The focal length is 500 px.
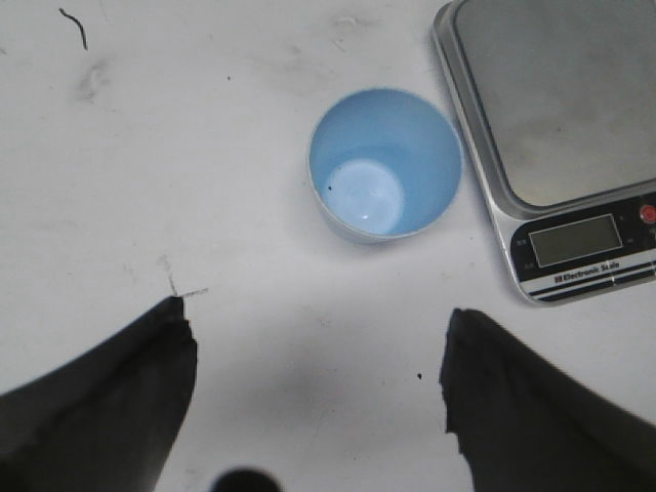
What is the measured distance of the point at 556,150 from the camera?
0.296 metres

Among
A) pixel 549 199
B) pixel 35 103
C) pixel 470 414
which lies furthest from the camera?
pixel 35 103

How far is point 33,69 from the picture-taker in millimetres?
325

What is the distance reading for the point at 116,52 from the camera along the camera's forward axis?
0.332 m

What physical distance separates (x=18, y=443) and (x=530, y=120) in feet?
0.974

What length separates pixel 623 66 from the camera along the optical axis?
30.9 centimetres

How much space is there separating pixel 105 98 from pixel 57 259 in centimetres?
10.6

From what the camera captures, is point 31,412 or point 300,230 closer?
point 31,412

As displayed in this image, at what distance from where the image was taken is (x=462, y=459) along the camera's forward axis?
0.959 ft

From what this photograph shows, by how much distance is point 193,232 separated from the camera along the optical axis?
310mm

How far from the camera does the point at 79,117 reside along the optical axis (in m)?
0.320

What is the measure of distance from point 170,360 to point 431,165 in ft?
0.681

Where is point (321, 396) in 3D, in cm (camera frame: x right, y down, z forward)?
(-0.4, 10.1, 29.5)

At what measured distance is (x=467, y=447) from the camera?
10.2 centimetres

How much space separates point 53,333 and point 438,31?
0.297 metres

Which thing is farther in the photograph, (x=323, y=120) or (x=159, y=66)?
(x=159, y=66)

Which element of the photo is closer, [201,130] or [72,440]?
[72,440]

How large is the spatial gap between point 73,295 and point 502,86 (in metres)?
0.282

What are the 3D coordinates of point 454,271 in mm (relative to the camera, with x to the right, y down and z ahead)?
(79, 30, 316)

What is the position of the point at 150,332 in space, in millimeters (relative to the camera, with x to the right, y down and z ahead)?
(-35, 21, 98)

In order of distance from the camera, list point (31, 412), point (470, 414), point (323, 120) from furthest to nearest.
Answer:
point (323, 120) > point (470, 414) > point (31, 412)

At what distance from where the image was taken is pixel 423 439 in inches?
11.55
